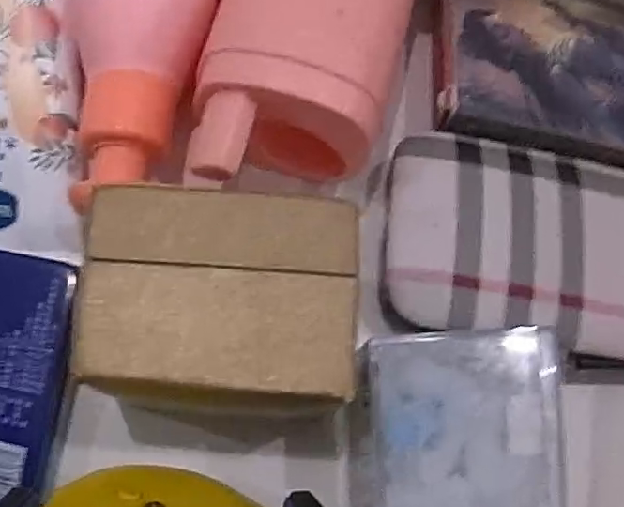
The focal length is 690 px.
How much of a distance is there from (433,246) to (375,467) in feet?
0.20

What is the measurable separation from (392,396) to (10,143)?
0.396 ft

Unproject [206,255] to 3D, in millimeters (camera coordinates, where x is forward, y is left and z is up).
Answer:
(138, 21, 0)

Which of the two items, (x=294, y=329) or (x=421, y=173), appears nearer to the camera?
(x=294, y=329)

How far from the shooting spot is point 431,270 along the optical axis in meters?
0.18

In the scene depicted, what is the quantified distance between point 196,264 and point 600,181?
0.411 feet

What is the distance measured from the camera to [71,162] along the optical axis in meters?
0.18

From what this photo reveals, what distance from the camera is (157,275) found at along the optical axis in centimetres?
13.6

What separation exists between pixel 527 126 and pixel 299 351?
0.10 m

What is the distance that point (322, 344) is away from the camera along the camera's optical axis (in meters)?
0.13

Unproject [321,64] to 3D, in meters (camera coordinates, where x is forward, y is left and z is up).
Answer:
(0.160, -0.003, 0.044)

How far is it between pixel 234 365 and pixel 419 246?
0.07 meters

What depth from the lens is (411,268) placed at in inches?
7.09

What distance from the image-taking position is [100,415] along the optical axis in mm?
170

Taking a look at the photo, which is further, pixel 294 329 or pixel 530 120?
pixel 530 120

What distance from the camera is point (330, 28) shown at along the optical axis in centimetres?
16.2

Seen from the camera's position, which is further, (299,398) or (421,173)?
(421,173)

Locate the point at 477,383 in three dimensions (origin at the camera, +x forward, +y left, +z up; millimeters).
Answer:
(151, -37, -27)

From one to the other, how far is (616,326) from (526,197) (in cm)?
4.3

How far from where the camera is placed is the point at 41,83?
0.597ft

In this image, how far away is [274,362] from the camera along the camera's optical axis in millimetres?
132
